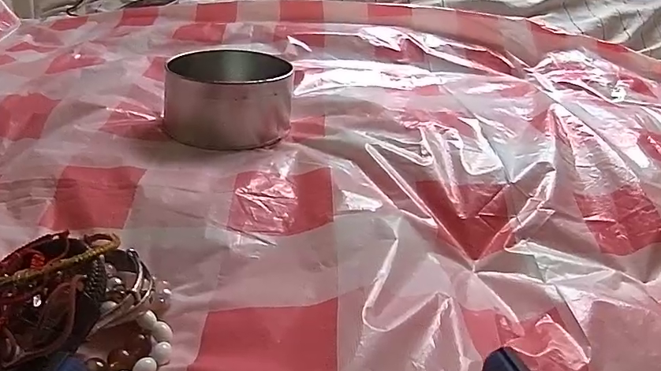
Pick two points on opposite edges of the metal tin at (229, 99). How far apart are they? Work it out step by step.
Physical size: about 9.1 cm
Endpoints: (165, 96), (291, 102)
Size in pixels = sqrt((291 - 165)^2 + (102 - 96)^2) = 126 px
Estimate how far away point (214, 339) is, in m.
0.19
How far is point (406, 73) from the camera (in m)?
0.47
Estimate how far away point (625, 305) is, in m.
0.18
